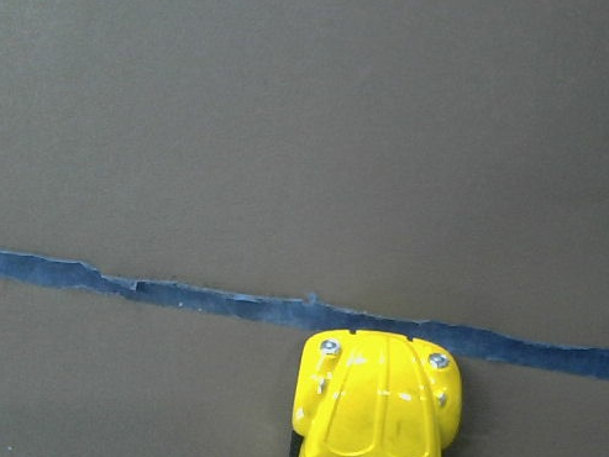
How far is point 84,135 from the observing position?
7.27 inches

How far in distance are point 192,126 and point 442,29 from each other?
85 mm

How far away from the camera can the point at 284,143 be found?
183mm

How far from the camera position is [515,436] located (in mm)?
178

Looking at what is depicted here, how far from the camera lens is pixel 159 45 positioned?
0.606ft

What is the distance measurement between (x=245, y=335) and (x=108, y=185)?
6.4cm

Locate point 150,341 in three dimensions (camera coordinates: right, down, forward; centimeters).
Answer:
(-4.8, 3.6, 18.2)

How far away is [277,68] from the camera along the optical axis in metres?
0.184

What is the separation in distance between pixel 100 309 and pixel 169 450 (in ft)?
0.162

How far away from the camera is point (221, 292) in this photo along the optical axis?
0.597 ft

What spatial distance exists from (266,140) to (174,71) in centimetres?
3.6

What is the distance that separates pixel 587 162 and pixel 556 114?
0.060 feet

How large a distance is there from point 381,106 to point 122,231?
0.296 feet

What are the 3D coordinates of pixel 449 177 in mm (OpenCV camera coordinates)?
(46, -16, 181)

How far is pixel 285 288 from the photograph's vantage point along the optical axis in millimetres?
182

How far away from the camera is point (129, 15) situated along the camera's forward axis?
0.608ft

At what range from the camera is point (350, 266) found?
7.14 inches

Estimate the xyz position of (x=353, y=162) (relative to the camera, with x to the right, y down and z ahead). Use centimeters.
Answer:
(1.6, -2.1, 18.2)
